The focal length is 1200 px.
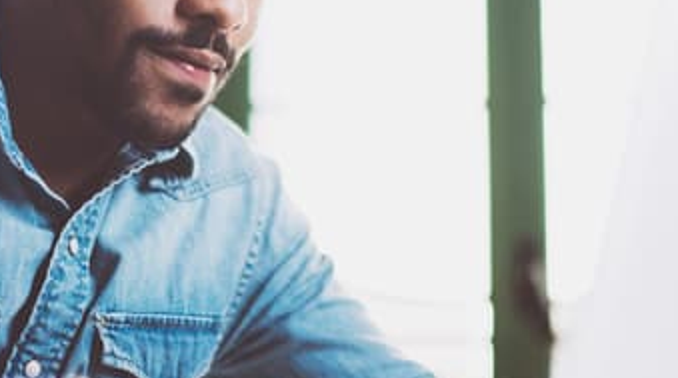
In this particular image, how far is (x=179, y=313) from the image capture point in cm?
125

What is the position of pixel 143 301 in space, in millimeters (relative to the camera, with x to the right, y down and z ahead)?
(-197, 113, 1208)

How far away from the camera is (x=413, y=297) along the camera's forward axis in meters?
2.57

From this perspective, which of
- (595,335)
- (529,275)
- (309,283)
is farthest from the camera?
(529,275)

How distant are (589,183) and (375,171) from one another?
18.3 inches

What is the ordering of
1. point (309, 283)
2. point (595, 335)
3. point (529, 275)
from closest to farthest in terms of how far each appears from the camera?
point (595, 335) < point (309, 283) < point (529, 275)

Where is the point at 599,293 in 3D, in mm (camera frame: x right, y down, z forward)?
(85, 34, 392)

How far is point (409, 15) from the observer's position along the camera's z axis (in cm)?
265

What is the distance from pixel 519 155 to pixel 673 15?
7.04 feet

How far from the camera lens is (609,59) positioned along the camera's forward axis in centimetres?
263

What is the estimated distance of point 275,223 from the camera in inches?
54.4

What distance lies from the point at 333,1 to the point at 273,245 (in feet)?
4.55

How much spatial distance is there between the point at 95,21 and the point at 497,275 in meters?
1.39

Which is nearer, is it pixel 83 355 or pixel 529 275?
pixel 83 355

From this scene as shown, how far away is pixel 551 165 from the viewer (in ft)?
8.44

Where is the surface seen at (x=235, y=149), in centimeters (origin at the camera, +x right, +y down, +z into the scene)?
(-12, -5, 139)

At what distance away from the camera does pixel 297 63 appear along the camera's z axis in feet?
8.73

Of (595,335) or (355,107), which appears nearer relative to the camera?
(595,335)

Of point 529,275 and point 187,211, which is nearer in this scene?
point 187,211

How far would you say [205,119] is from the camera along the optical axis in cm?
141

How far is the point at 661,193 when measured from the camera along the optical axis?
16.1 inches

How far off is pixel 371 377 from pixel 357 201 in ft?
4.48

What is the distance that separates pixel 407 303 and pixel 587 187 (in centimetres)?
46
